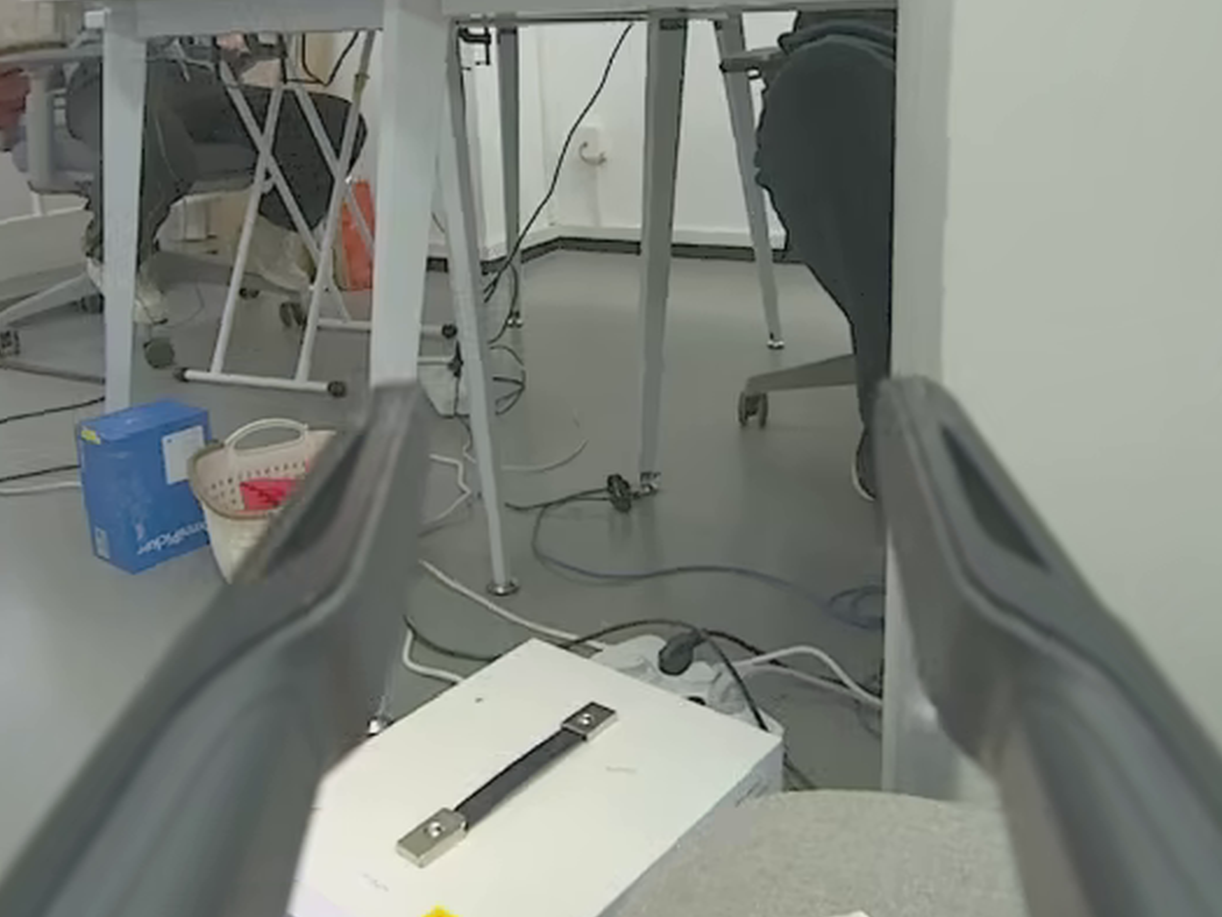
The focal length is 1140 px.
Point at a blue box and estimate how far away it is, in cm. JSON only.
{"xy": [143, 441], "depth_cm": 150.5}
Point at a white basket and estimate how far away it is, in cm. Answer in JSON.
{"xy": [236, 457], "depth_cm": 150.8}
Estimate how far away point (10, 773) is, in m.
1.144
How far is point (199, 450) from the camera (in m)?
1.542
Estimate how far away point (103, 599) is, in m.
1.486
